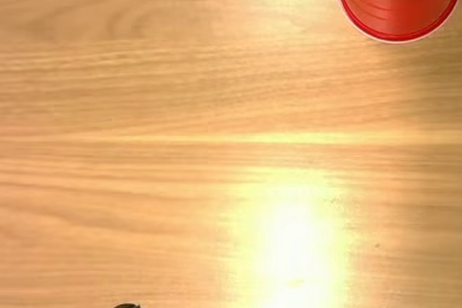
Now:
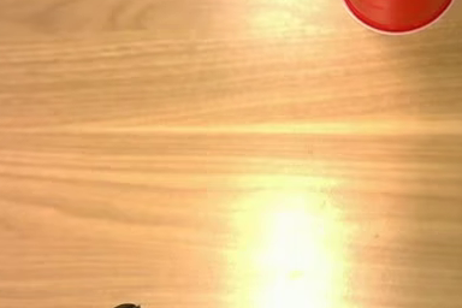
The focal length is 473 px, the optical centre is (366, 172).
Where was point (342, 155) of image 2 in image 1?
[343, 165]
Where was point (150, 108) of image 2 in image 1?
[151, 117]
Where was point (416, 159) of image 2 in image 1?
[417, 169]
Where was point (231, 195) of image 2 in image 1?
[233, 204]
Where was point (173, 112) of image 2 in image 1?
[174, 121]
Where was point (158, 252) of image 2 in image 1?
[160, 260]
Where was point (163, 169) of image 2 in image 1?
[164, 178]
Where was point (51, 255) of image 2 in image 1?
[54, 264]
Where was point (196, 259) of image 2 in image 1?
[199, 267]
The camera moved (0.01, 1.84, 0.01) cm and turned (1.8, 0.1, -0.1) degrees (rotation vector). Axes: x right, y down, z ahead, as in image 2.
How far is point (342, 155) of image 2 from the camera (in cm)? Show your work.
Same point in image 1: (343, 165)
Lens distortion: small
Without the rotation = (343, 165) rotated by (-1.8, -0.1, 0.1) degrees = (342, 180)
Shift in y = 180 - 155 = 25 px
Pixels from centre = 180 - 172 = 8 px
Depth = (focal length * move down - pixels from centre * move ahead) / shift = (473 * 1.84 - 8 * 0.01) / 25 = (870.32 - 0.08) / 25 = 870.24 / 25 = 34.8 cm
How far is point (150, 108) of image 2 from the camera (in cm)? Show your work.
Same point in image 1: (151, 117)
Lens distortion: small
Without the rotation = (151, 117) rotated by (-1.8, -0.1, 0.1) degrees = (151, 132)
Shift in y = 132 - 108 = 24 px
Pixels from centre = 132 - 172 = -40 px
Depth = (focal length * move down - pixels from centre * move ahead) / shift = (473 * 1.84 - (-40) * 0.01) / 24 = (870.32 - (-0.4)) / 24 = 870.72 / 24 = 36.3 cm
